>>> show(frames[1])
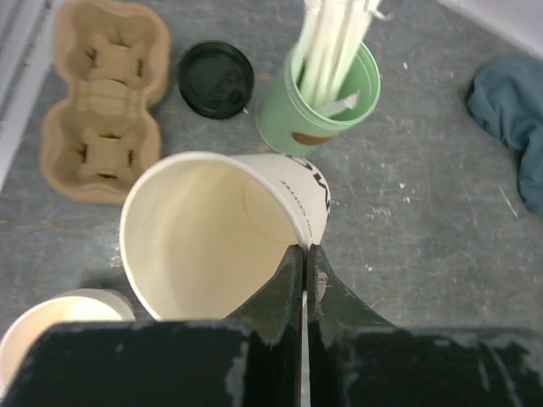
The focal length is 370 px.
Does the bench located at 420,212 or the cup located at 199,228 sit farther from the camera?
The bench.
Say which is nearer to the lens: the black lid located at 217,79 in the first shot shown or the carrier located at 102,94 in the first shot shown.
The carrier.
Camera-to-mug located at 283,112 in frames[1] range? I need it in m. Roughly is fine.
Around 0.41 m.
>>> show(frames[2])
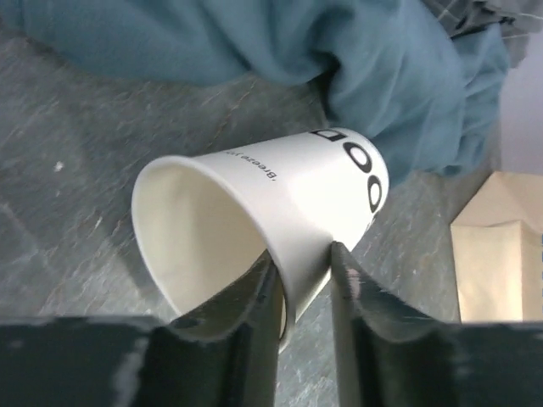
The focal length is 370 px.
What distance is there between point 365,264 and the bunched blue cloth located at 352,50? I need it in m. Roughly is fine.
Around 0.18 m.
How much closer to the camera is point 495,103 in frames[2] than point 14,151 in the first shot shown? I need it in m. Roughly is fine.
0.11 m.
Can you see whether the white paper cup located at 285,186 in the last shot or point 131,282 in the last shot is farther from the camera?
Point 131,282 in the last shot.
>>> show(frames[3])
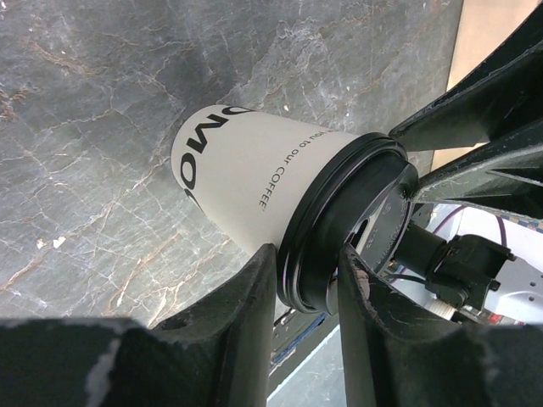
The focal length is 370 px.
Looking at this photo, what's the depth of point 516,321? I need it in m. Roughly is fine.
Around 0.40 m.
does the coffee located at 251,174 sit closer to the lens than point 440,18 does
Yes.
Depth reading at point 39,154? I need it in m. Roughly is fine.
Around 0.17 m.
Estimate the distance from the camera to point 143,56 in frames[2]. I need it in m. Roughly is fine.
Around 0.14 m.
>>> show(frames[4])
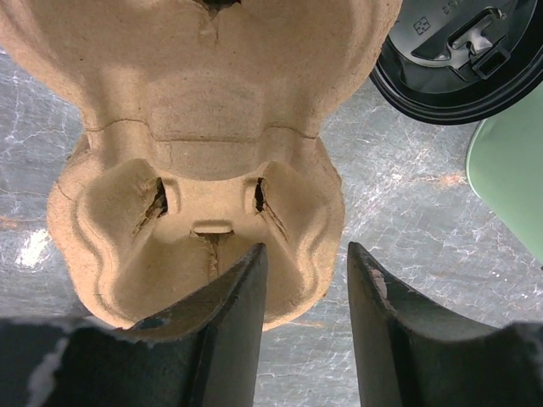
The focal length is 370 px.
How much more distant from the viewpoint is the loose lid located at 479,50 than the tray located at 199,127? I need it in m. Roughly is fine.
Around 0.04 m.
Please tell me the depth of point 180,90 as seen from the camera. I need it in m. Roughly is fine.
Around 0.11 m.
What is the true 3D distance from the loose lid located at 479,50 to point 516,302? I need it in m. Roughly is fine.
Around 0.29 m.
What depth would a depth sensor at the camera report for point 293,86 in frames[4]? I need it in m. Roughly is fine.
Around 0.11 m.
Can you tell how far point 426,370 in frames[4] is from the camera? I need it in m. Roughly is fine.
Around 0.05 m.
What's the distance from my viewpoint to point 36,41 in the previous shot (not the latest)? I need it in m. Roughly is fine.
Around 0.16 m.
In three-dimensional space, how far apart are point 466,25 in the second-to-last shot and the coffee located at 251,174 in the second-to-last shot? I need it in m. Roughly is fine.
Around 0.37 m.
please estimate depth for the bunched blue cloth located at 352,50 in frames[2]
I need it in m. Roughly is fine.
Around 0.17 m.
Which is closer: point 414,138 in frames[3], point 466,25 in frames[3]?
Point 414,138 in frames[3].
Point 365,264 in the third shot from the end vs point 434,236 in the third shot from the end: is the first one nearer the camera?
Yes.
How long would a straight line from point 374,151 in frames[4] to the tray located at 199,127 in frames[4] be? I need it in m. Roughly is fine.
Around 0.13 m.
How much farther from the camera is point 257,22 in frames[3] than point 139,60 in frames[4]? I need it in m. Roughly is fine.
0.11 m.
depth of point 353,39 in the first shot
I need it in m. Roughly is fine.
Around 0.37 m.
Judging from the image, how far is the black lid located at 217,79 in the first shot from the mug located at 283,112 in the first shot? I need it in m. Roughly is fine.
Around 0.11 m.
